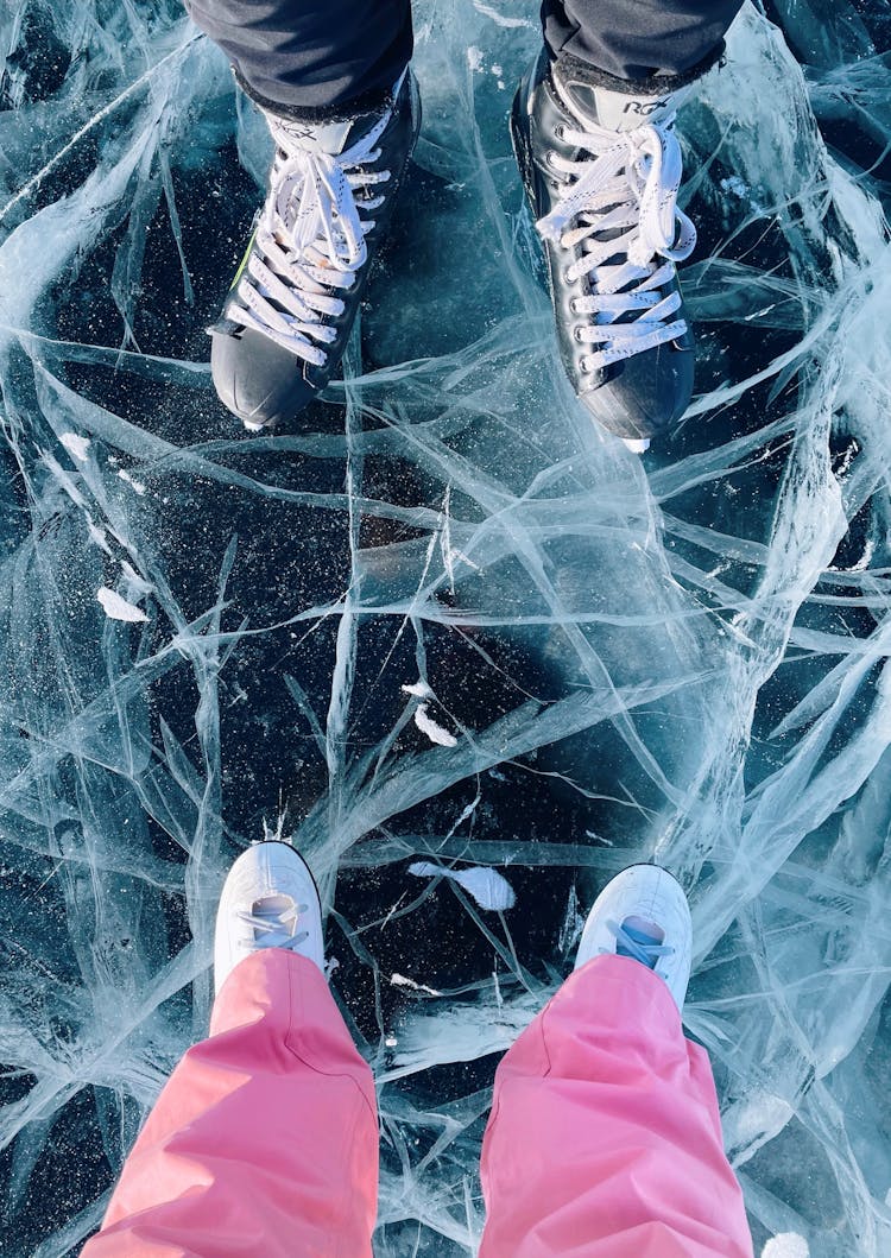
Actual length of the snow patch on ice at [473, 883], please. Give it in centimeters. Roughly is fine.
9
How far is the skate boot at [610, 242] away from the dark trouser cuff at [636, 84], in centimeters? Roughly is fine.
14
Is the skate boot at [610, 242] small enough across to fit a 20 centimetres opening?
yes
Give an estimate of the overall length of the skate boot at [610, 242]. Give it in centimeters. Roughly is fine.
30
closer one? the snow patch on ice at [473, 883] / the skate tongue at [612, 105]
skate tongue
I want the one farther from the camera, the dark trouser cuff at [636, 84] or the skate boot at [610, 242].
skate boot
